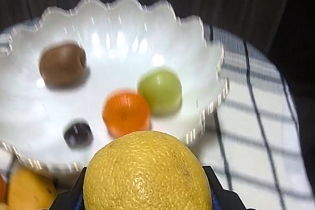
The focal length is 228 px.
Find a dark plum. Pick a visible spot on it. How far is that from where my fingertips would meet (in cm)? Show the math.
Where the fingertips would meet: at (148, 174), depth ≈ 12.9 cm
Dark plum: at (77, 135), depth ≈ 21.5 cm
Forward = object depth − fingertip depth = 21.5 − 12.9 = 8.6 cm
Right of the fingertips ≈ -6.8 cm
Down from the fingertips ≈ -1.3 cm
Straight-line distance = √(forward² + right² + down²) = √(8.6² + (-6.8)² + (-1.3)²) = 11.0 cm
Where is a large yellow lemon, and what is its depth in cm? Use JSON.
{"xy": [148, 201], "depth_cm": 7.2}
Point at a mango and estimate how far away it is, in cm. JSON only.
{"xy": [29, 199], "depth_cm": 16.2}
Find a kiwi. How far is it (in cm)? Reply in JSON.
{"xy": [63, 64], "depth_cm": 25.5}
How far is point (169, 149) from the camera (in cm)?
8.7
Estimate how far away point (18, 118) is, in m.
0.24
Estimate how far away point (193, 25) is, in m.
0.28
